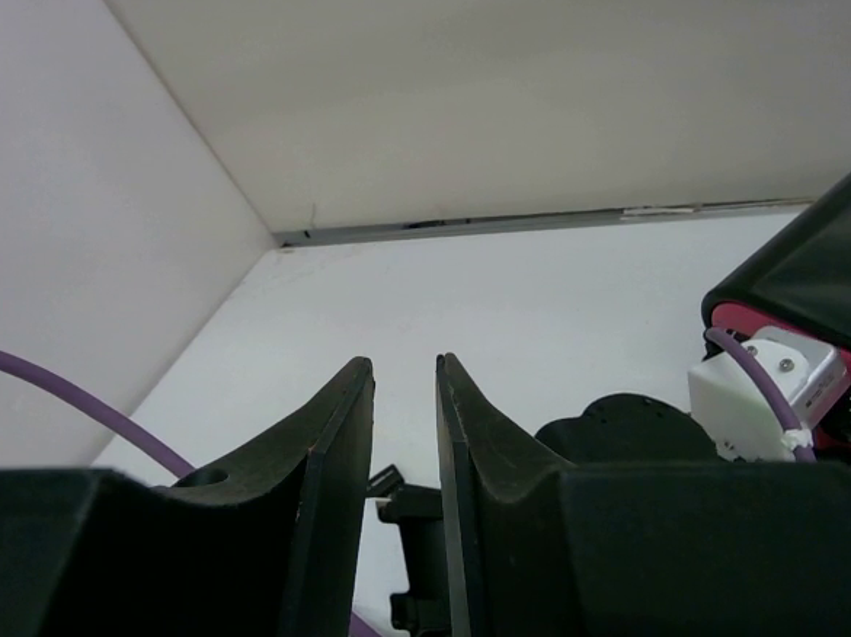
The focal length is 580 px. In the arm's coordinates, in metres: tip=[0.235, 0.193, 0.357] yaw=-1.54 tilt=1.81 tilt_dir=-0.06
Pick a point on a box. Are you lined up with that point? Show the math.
Box: pixel (829, 266)
Going straight down, the gripper lands: below the image
Error right in the image ≈ 0.181 m
Error up in the image ≈ 0.149 m
Image right, in the arm's axes = (cos(yaw), sin(yaw)) = (cos(-1.54), sin(-1.54)) = (0.031, -1.000)
Image up, in the arm's axes = (-sin(yaw), cos(yaw)) = (1.000, 0.031)
Move = error right * image right + error up * image up = 0.181 * (0.031, -1.000) + 0.149 * (1.000, 0.031) = (0.155, -0.176) m
Goal = tip + move = (0.235, 0.193) + (0.155, -0.176) = (0.390, 0.017) m
Length of the move = sqrt(0.155^2 + (-0.176)^2) = 0.235 m
Lined up (within 0.02 m)? 0.235 >= 0.02, so no
